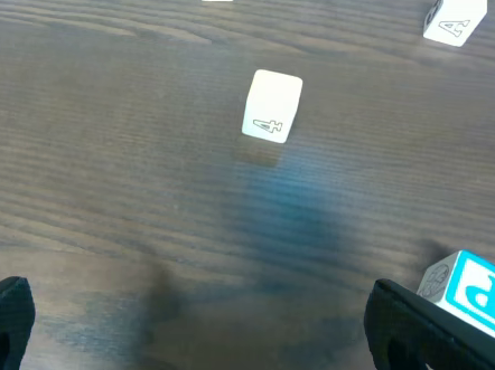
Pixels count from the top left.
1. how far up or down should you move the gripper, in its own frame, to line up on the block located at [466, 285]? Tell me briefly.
Shift 4.3 cm down.
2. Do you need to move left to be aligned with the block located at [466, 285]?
No
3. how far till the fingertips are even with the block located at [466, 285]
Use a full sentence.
The approach-axis offset between the TCP and the block located at [466, 285] is 4.9 cm.
